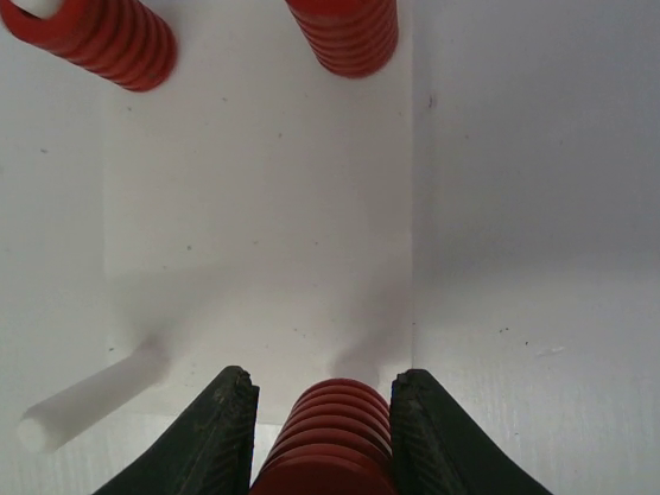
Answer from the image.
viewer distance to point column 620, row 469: 17 centimetres
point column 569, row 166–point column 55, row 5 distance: 17 centimetres
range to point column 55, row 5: 12 centimetres
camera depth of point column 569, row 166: 17 centimetres
